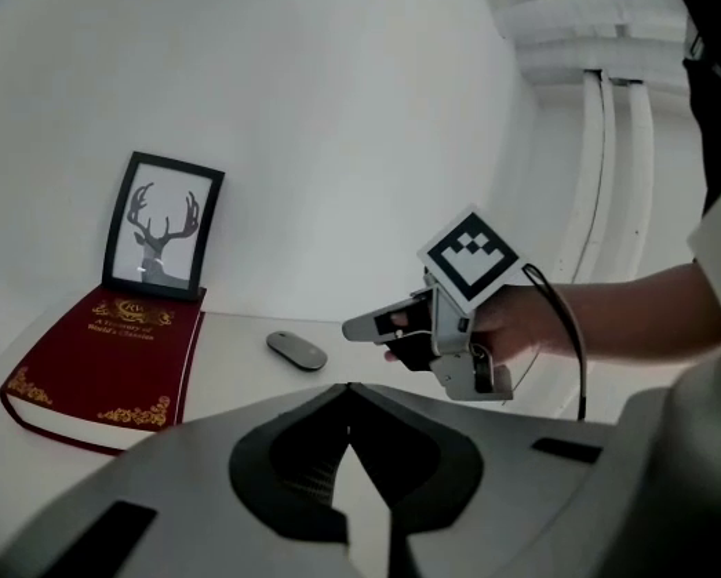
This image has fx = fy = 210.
Work out how far the mouse at x=295, y=349 is from the camera's viewpoint.
(A) 1.066 meters
(B) 0.580 meters
(C) 0.315 meters
(D) 1.960 meters
Answer: C
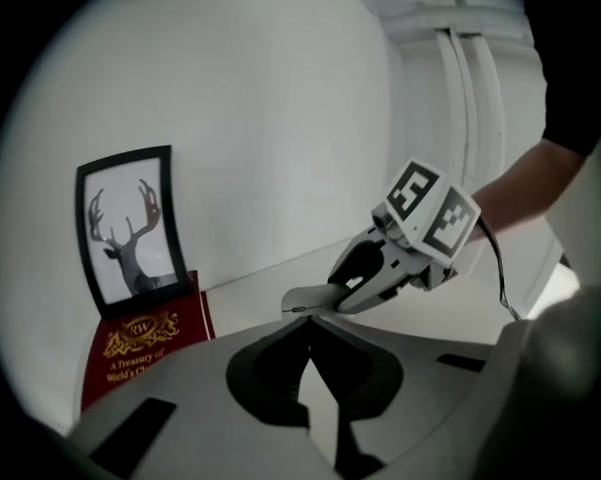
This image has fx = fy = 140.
Work out how far the mouse at x=305, y=300 is from the camera's viewpoint.
(A) 0.177 meters
(B) 0.081 meters
Answer: A
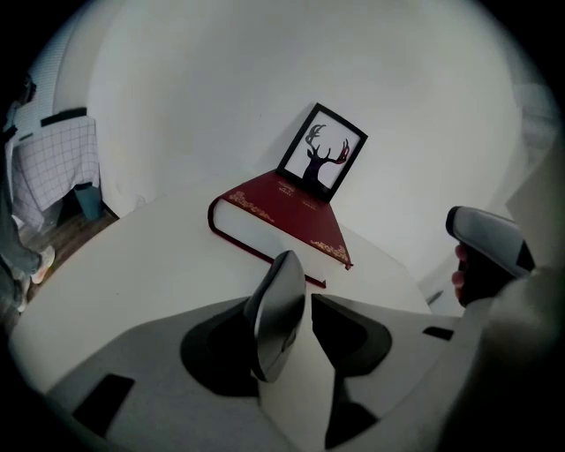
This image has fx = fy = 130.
Work out how far the red book at x=282, y=212 is from the camera's viewpoint.
(A) 0.113 meters
(B) 0.234 meters
(C) 0.163 meters
Answer: C
